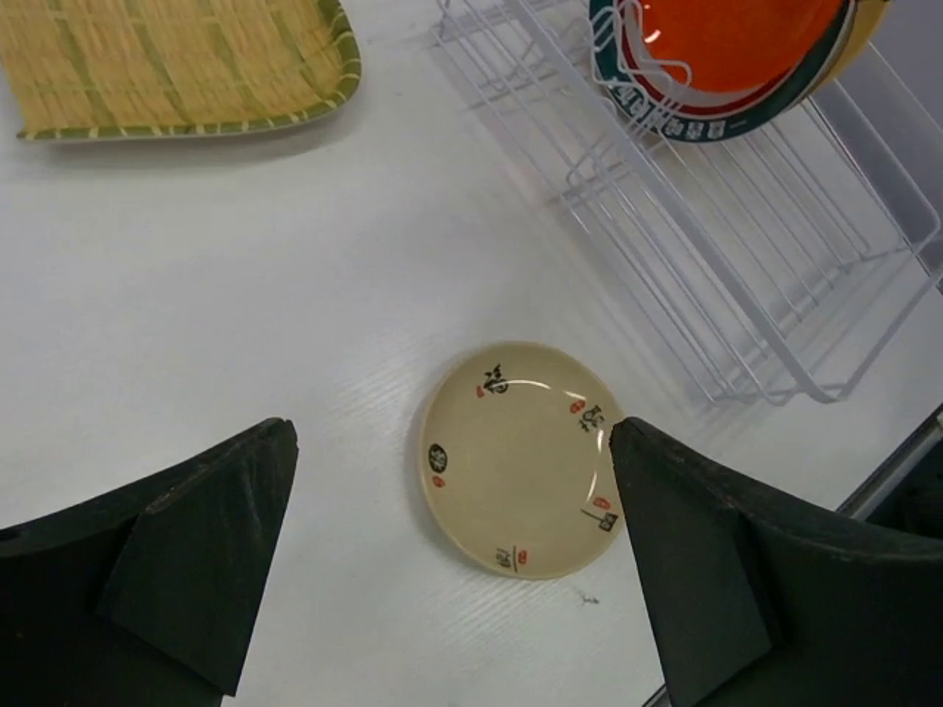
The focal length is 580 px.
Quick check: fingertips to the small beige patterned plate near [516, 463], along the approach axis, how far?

103 mm.

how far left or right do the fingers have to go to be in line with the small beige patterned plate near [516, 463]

Right by 33 mm.

